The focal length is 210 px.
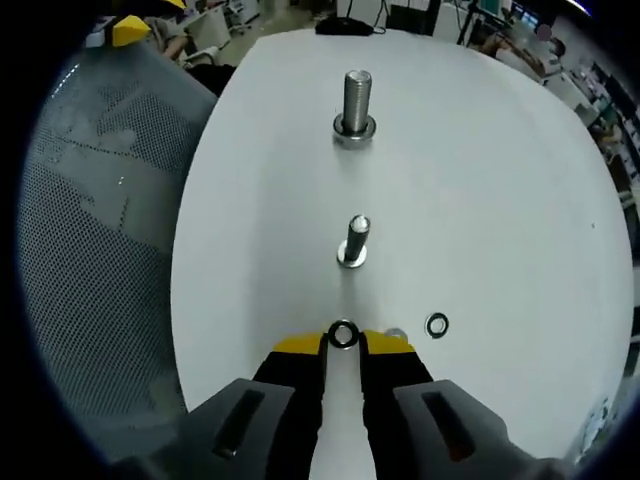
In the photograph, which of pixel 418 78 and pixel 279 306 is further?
pixel 418 78

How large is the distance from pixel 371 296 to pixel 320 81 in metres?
0.25

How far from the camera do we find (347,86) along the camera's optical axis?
0.12 m

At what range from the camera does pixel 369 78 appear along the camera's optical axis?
114 mm

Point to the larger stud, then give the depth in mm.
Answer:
[356, 104], 133 mm

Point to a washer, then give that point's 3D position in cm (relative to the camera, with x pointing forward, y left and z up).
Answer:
[343, 334], at (13.5, -0.7, -6.4)

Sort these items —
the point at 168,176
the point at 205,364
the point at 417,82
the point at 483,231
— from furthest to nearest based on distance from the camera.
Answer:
1. the point at 417,82
2. the point at 168,176
3. the point at 483,231
4. the point at 205,364

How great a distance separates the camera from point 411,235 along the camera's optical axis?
0.512 feet

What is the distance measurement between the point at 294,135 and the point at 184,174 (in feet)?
0.48

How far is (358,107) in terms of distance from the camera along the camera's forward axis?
136mm

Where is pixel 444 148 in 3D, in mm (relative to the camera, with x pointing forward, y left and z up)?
(180, -114, 94)

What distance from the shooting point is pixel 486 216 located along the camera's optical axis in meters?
0.16

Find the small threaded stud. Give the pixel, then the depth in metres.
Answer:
(355, 241), 0.101 metres

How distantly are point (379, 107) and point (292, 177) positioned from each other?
12.8 centimetres

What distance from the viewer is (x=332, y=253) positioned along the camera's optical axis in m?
0.15

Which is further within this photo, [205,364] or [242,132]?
[242,132]

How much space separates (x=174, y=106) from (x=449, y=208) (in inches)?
13.12

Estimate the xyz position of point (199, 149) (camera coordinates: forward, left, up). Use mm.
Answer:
(184, 148, 101)

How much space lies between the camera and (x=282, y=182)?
16.9cm

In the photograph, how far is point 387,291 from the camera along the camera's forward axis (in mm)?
145
